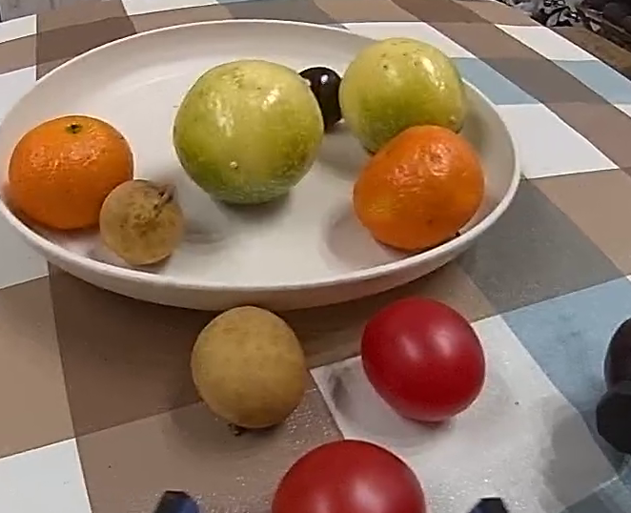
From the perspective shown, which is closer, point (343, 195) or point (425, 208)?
point (425, 208)

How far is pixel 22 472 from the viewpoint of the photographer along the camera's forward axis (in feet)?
0.48

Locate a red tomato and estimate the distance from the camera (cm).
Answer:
(423, 360), 15.5 cm

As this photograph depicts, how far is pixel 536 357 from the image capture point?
200mm

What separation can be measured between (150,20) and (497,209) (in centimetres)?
34.0

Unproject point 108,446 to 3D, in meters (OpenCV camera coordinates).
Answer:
(-0.061, 0.054, 0.157)

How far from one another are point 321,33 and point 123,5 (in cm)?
22.6

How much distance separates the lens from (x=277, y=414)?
0.509 ft

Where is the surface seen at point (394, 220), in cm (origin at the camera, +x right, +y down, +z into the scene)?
(2.8, -1.3, 20.9)

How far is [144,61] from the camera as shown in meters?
0.31

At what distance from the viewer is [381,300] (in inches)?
8.38

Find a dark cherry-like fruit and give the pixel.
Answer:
[323, 93]

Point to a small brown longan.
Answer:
(142, 222)

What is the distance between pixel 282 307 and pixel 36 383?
8.4cm

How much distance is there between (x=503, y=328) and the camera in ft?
0.69

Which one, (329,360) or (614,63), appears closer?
(329,360)

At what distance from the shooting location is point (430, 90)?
0.800 ft

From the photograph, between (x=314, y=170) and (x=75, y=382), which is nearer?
(x=75, y=382)

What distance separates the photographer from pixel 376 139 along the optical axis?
0.26 m

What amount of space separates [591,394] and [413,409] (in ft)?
0.26
